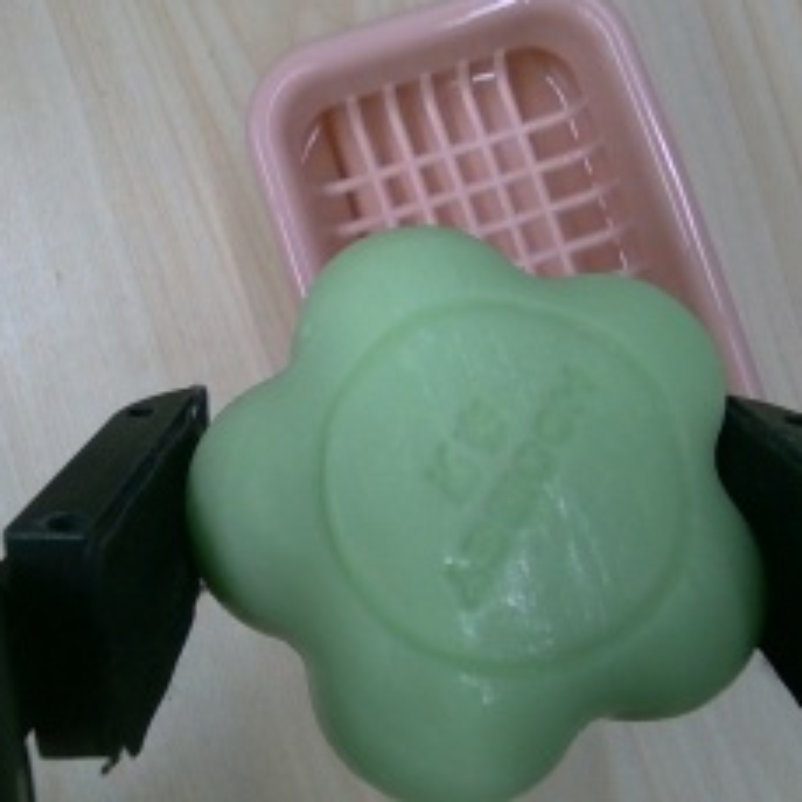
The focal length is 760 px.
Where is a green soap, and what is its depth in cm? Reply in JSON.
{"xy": [467, 527], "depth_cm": 7.2}
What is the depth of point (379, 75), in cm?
15.9
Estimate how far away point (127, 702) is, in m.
0.072
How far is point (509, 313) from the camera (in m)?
0.077
